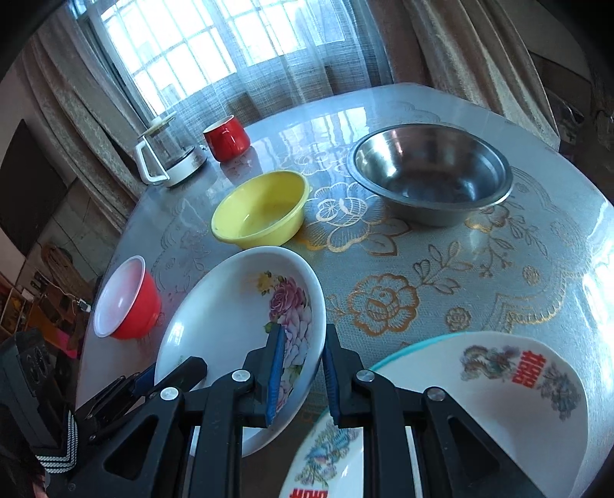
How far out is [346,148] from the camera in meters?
0.347

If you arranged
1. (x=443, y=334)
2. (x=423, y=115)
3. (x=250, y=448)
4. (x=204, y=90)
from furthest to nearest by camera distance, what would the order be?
(x=204, y=90) > (x=423, y=115) > (x=443, y=334) > (x=250, y=448)

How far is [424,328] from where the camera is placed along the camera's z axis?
0.156 meters

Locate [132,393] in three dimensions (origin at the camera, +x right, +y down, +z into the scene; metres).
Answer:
(-0.140, 0.104, 0.136)

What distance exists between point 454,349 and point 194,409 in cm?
12.7

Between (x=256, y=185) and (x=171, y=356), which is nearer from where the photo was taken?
(x=171, y=356)

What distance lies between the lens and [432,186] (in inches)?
9.18

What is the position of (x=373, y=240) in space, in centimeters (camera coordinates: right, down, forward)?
(6.9, -2.6, 22.0)

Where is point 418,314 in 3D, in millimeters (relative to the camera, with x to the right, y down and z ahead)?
(90, 36, 163)

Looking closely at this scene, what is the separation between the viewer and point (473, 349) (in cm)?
10.0

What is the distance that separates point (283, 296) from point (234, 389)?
3.74 inches

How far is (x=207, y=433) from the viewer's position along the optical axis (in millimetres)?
49

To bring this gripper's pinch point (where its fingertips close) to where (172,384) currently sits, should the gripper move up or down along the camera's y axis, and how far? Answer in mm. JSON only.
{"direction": "down", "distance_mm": 42}

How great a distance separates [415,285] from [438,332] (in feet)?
0.147

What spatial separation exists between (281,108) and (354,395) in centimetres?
102.2

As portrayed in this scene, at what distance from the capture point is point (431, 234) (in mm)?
202

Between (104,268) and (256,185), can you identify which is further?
(104,268)

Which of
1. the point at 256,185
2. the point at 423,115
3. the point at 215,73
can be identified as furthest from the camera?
the point at 215,73

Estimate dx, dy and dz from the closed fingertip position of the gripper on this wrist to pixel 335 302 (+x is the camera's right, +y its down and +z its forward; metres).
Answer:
(0.027, -0.008, 0.065)

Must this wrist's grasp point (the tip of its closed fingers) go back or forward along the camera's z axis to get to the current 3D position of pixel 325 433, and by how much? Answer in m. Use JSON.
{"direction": "back", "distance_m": 0.027}

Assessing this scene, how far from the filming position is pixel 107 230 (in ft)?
3.484

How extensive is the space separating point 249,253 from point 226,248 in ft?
0.396

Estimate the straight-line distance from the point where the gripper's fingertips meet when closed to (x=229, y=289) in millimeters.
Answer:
84

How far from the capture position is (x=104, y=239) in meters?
1.092

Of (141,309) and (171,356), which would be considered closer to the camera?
(171,356)

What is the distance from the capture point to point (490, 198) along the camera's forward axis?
13.8cm

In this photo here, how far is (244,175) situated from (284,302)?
32.0 cm
